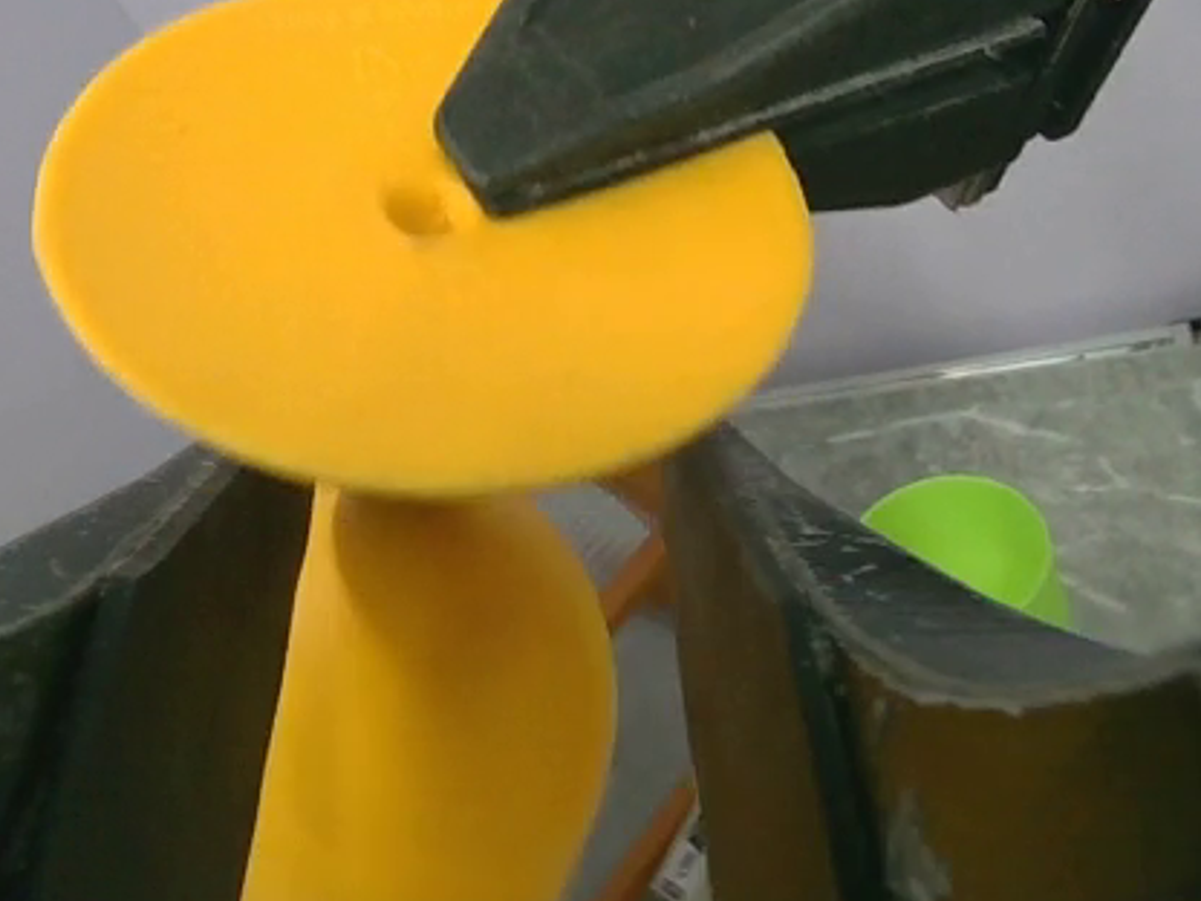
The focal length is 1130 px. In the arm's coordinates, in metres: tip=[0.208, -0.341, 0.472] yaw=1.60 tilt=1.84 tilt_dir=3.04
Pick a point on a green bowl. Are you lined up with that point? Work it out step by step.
Green bowl: pixel (977, 527)
Where the gripper would land if lowered vertically: (543, 430)
Gap right in the picture ≈ 0.052 m
Gap up in the picture ≈ 0.246 m, ignoring height (the point only appears below the landing spot because of the viewpoint)
Picture right, in the arm's axes = (cos(yaw), sin(yaw)) = (cos(1.60), sin(1.60)) = (-0.029, 1.000)
Picture up, in the arm's axes = (-sin(yaw), cos(yaw)) = (-1.000, -0.029)
Move = gap right · picture right + gap up · picture up = 0.052 · (-0.029, 1.000) + 0.246 · (-1.000, -0.029) = (-0.248, 0.045) m
New position = tip + move = (0.208, -0.341) + (-0.248, 0.045) = (-0.040, -0.296) m
Distance to move = √((-0.248)² + 0.045²) = 0.252 m
Lined up (within 0.02 m)? 0.252 ≥ 0.02, so no
